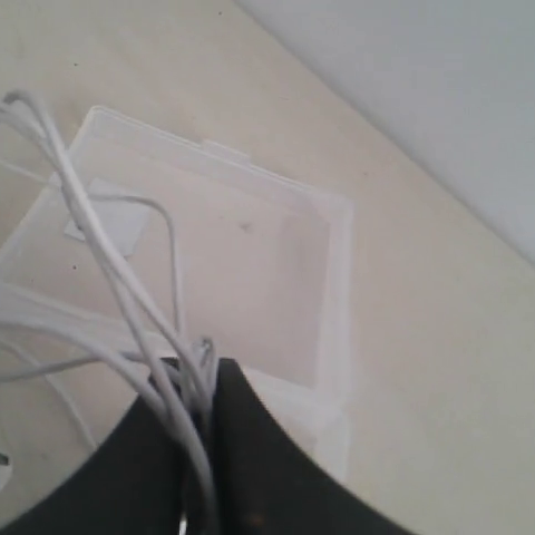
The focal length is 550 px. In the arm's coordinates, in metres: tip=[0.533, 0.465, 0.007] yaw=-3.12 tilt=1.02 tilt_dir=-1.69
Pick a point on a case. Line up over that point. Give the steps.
Case: pixel (284, 280)
Spot straight below the gripper: (162, 456)
Error right in the image ≈ 0.045 m
Error up in the image ≈ 0.068 m
Image right, in the arm's axes = (cos(yaw), sin(yaw)) = (cos(-3.12), sin(-3.12)) = (-1.000, -0.022)
Image up, in the arm's axes = (-sin(yaw), cos(yaw)) = (0.022, -1.000)
Move = error right * image right + error up * image up = 0.045 * (-1.000, -0.022) + 0.068 * (0.022, -1.000) = (-0.044, -0.069) m
Goal = tip + move = (0.533, 0.465) + (-0.044, -0.069) = (0.489, 0.396) m
Distance to move = sqrt((-0.044)^2 + (-0.069)^2) = 0.082 m
Lined up to begin with (within 0.02 m)? 0.082 >= 0.02, so no
